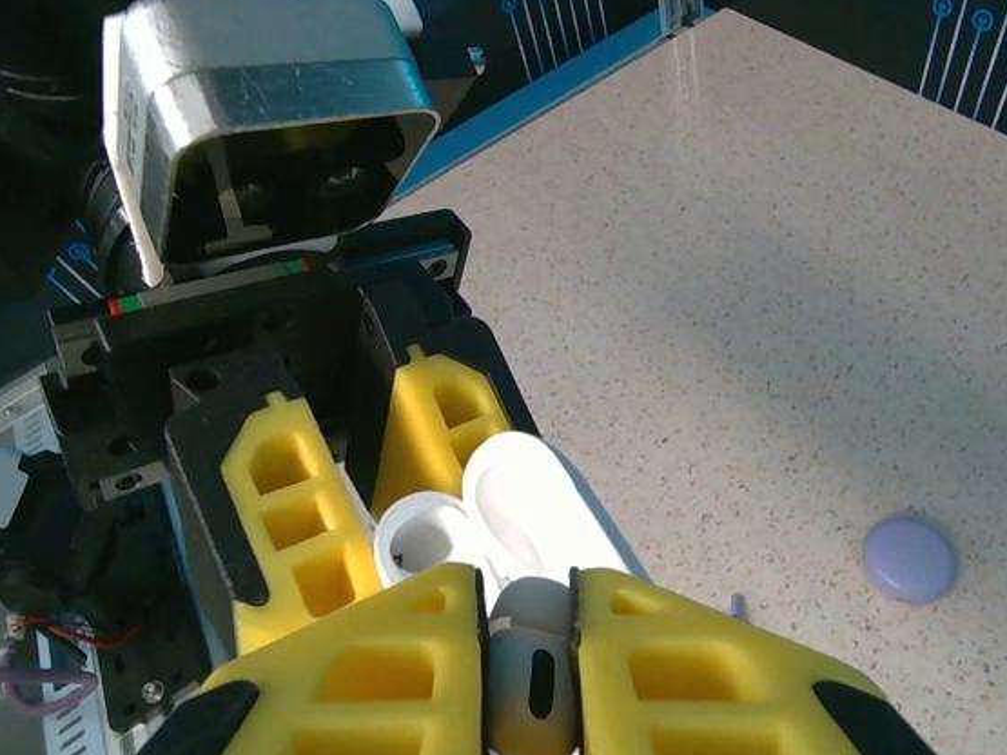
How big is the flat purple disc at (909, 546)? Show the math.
Physical span ≈ 5.1 cm
Opposite edges: (909, 514), (909, 603)
Span in the image = 603 - 514 = 89 px
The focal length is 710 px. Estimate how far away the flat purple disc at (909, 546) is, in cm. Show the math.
Depth = focal length × physical span / span in the image = 710 × 5.1 / 89 = 40.7 cm
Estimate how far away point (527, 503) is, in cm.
13.4
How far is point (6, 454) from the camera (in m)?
0.427
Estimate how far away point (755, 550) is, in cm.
44.7
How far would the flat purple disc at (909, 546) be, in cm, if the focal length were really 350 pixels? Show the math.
Depth = focal length × physical span / span in the image = 350 × 5.1 / 89 = 20.1 cm
